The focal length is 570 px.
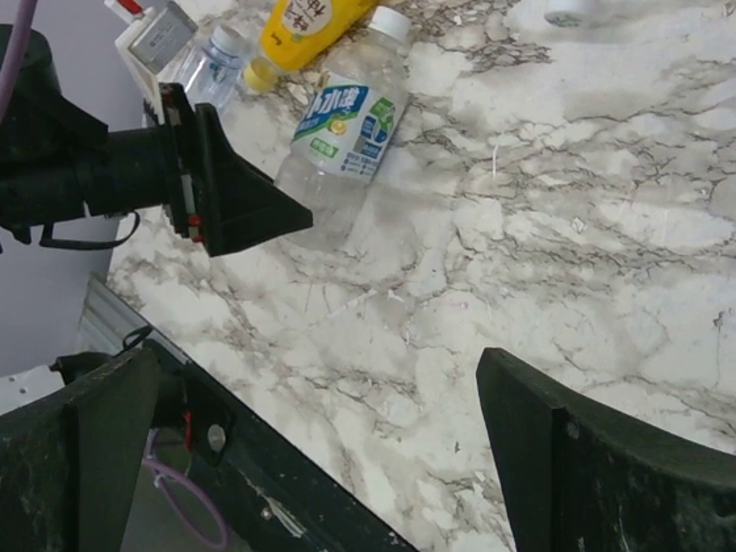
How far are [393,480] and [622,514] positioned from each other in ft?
1.35

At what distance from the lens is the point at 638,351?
1.163ft

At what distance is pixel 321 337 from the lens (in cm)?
52.5

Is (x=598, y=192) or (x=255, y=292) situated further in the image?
(x=255, y=292)

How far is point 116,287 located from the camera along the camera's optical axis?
78.2 cm

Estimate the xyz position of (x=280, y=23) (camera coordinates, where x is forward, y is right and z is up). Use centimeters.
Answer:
(50.1, -7.7, 22.3)

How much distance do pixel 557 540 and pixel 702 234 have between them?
0.973ft

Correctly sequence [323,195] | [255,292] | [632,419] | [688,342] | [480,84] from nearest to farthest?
[632,419], [688,342], [480,84], [323,195], [255,292]

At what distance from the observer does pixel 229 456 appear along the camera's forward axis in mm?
599

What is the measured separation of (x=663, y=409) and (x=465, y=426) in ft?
0.45

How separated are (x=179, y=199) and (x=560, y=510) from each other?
0.35 meters

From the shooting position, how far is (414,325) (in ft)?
1.51

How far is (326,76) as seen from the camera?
0.54 metres

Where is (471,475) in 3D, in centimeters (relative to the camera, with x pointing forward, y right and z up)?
(42.0, 7.6, -14.7)

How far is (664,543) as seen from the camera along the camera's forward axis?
0.216 ft

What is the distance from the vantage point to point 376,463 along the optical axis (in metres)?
0.48

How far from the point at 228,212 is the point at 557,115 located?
0.772ft

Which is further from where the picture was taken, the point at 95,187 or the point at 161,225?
the point at 161,225

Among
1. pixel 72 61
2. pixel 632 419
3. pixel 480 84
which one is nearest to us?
pixel 632 419

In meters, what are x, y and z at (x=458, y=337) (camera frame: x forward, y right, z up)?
(0.435, 0.068, -0.046)

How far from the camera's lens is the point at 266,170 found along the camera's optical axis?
587 millimetres

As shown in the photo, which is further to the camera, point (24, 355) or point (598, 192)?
point (24, 355)

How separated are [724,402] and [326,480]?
0.32 metres
